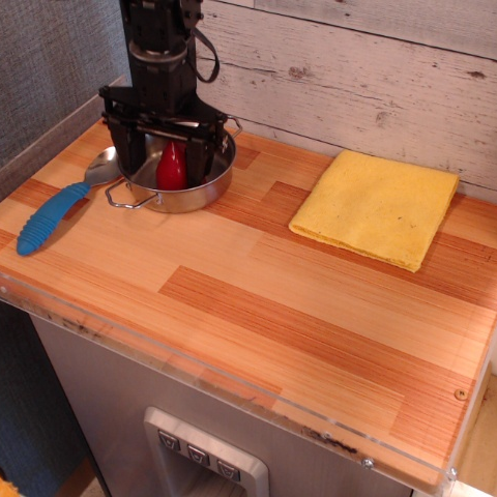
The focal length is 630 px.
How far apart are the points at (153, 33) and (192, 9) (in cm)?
3.2
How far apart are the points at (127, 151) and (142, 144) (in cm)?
2.5
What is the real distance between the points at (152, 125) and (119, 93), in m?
0.034
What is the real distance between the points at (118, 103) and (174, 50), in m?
0.066
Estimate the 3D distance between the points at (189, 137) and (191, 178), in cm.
3.5
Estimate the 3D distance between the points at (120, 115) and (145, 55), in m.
0.067
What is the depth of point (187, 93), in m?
0.476
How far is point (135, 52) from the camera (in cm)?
42.9
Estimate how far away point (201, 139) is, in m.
0.463
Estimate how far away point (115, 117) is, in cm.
47.7
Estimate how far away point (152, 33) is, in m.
0.419
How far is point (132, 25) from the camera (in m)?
0.418
